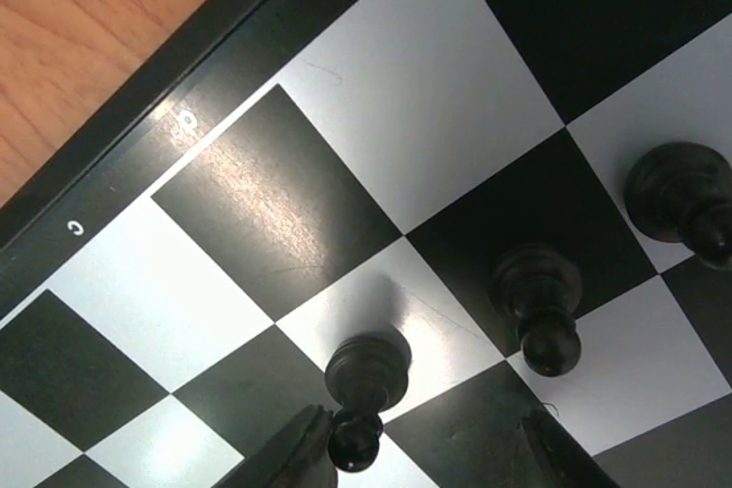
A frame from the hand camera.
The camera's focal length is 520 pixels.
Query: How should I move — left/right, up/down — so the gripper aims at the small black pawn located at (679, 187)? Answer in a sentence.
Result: Getting the TCP in line with the small black pawn located at (679, 187) takes 0.035 m to the right and 0.049 m up.
